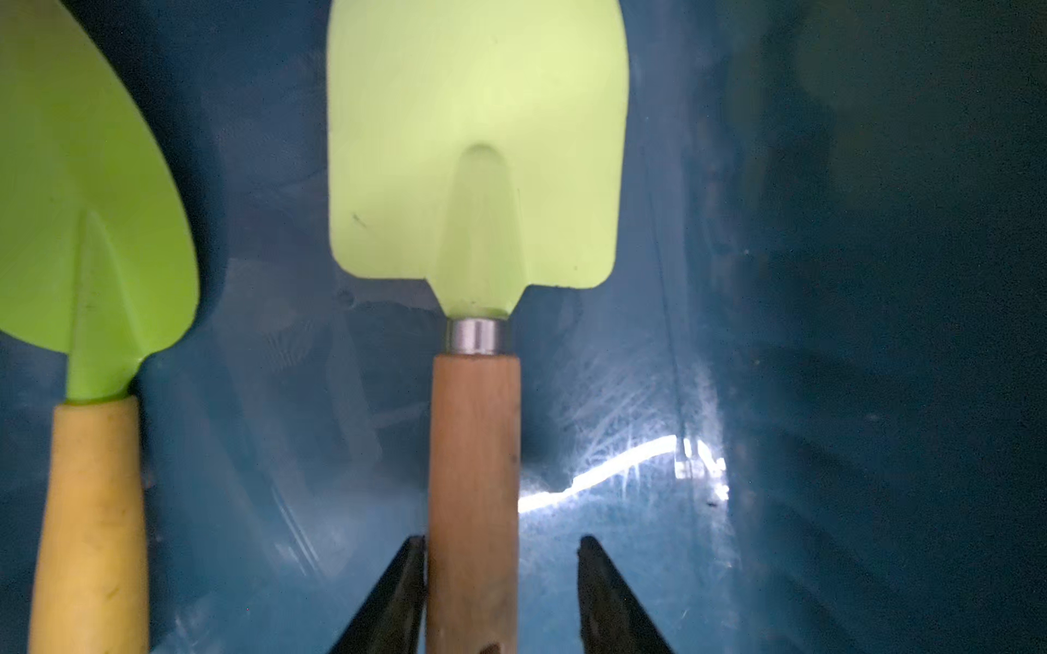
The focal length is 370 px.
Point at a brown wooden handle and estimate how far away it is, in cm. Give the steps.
Position in the image: (474, 450)
Edges: (429, 504), (517, 505)
Span in pixels = √((517 - 429)² + (505 - 504)²) = 88 px
True span ≈ 2.1 cm
Depth = focal length · true span / span in pixels = 370 · 2.1 / 88 = 8.8 cm
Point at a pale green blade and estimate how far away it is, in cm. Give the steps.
Position in the image: (100, 289)
Edges: (99, 53), (99, 399)
Span in pixels = 399 - 53 = 346 px
True span ≈ 8.5 cm
Depth = focal length · true span / span in pixels = 370 · 8.5 / 346 = 9.1 cm
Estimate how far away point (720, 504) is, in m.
0.12
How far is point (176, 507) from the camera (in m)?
0.13
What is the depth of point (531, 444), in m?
0.12
